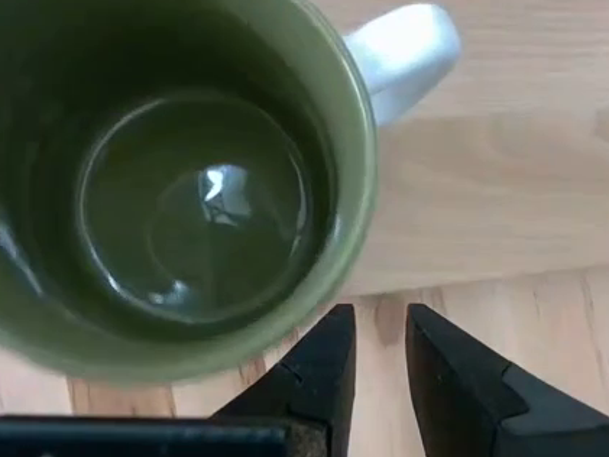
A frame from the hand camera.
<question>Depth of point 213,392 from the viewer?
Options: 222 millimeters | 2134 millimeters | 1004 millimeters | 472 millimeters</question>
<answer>222 millimeters</answer>
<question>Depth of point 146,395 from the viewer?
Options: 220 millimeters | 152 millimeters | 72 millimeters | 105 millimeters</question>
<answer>220 millimeters</answer>
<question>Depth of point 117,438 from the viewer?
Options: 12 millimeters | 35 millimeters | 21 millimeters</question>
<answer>35 millimeters</answer>
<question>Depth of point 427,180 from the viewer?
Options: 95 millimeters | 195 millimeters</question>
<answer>195 millimeters</answer>
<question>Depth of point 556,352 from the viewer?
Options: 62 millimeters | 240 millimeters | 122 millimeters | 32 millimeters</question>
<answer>240 millimeters</answer>
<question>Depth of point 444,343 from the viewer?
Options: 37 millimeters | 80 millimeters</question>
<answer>80 millimeters</answer>
